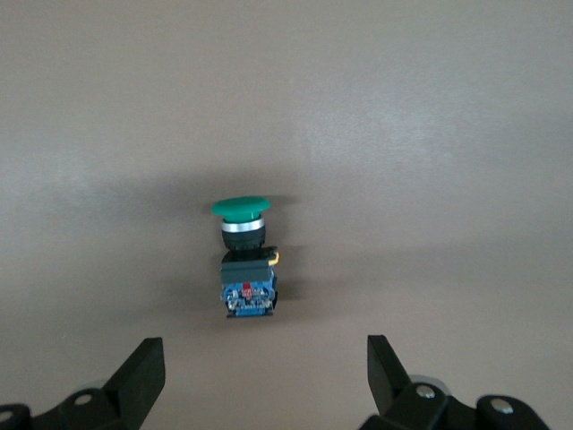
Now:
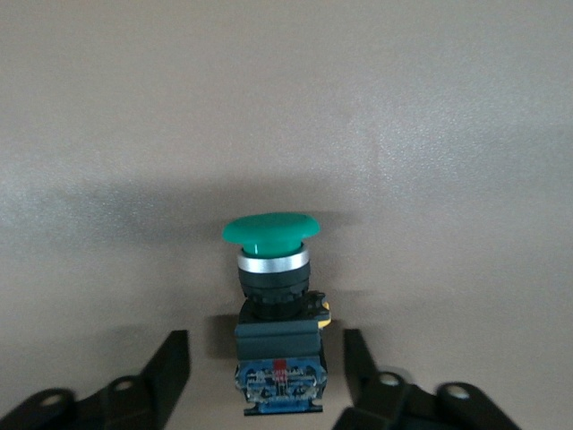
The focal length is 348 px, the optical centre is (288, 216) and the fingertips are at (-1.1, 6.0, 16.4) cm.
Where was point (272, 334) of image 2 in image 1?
[240, 267]
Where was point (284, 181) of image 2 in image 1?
[247, 175]
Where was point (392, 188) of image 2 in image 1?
[320, 179]
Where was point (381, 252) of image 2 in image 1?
[314, 221]
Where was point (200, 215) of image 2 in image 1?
[198, 198]
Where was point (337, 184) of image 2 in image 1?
[283, 176]
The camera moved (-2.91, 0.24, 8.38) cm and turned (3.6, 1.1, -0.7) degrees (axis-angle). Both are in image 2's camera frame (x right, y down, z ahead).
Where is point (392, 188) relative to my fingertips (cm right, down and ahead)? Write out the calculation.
Match in image 1: (320, 179)
Lens distortion: small
Corrected for the turn = (320, 179) rotated by (-3.6, -1.1, 0.7) degrees = (313, 201)
Disparity in x = 313 - 392 = -79 px
Pixels from centre = 313 - 288 = 25 px
Depth = (focal length · move right - pixels from centre · move ahead) / disparity = (348 · (-2.91) - 25 · 8.38) / (-79) = (-1012.68 - 209.5) / (-79) = -1222.18 / (-79) = 15.5 cm
Right of the camera = (x - centre x) · depth / focal length = (392 - 288) · 15.5 / 348 = 4.6 cm
Down from the camera = (y - centre y) · depth / focal length = (188 - 216) · 15.5 / 348 = -1.2 cm
From the fingertips = (right, down, depth) - fingertips = (4.6, -1.2, 15.5) - (-1.1, 6.0, 16.4) = (5.7, -7.2, -0.9) cm
Between the fingers? no
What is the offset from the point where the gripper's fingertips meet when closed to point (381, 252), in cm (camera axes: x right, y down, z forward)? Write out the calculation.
Match in image 1: (314, 221)
Lens distortion: small
Corrected for the turn = (314, 221) rotated by (-3.6, -1.1, 0.7) degrees = (307, 243)
Disparity in x = 307 - 381 = -74 px
Pixels from centre = 307 - 288 = 19 px
Depth = (focal length · move right - pixels from centre · move ahead) / disparity = (348 · (-2.91) - 19 · 8.38) / (-74) = (-1012.68 - 159.22) / (-74) = -1171.9 / (-74) = 15.8 cm
Right of the camera = (x - centre x) · depth / focal length = (381 - 288) · 15.8 / 348 = 4.2 cm
Down from the camera = (y - centre y) · depth / focal length = (252 - 216) · 15.8 / 348 = 1.6 cm
From the fingertips = (right, down, depth) - fingertips = (4.2, 1.6, 15.8) - (-1.1, 6.0, 16.4) = (5.3, -4.4, -0.6) cm
Between the fingers? no
